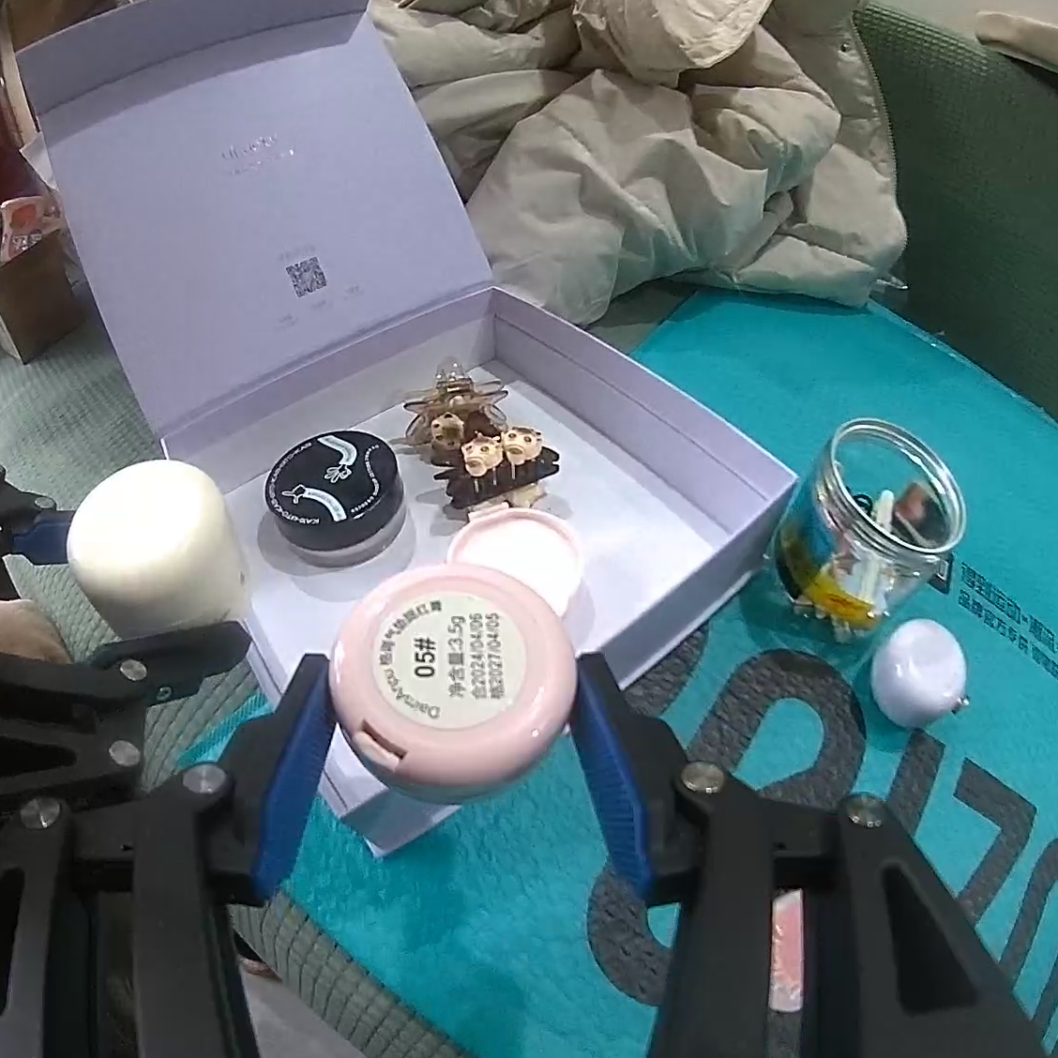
[request] Suppose a haze effect is added that grows stronger toward the bottom of the picture; which of the pink compact or the box lid looks hazier?
[reply] The pink compact.
[request] Which way, left or right, would the pink compact travel in the picture if someone kicked it straight away from the box lid?
[reply] Right.
[request] In a mirrored copy of the camera image, which side of the pink compact would the box lid appear on: right or left?
[reply] Right.
[request] Suppose a radar at the camera lens pinged once. Would the echo off the box lid arrive after the echo off the pink compact?
[reply] Yes.
[request] Suppose the photo is turned upside down. Does the pink compact end up nearer the bottom than the box lid?
[reply] No.
[request] In a depth map coloured red for near and blue for far, would the box lid be bluer than the pink compact?
[reply] Yes.
